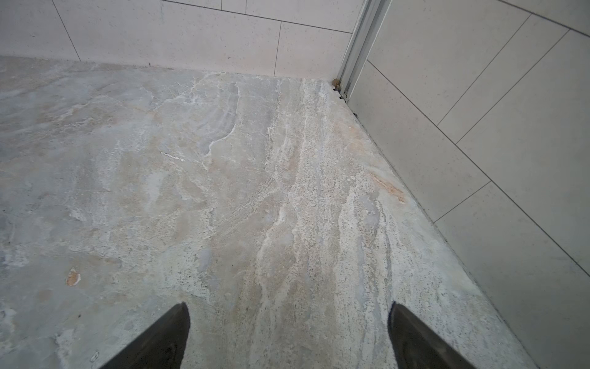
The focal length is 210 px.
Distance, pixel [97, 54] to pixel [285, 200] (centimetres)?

~36.8 cm

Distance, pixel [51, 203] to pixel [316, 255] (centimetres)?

~23.2 cm

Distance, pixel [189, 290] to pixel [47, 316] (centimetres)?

~8.4 cm

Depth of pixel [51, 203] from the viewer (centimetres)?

~17.4 cm

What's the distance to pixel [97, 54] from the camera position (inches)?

~12.5 in

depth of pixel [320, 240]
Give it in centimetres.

~20.4 cm

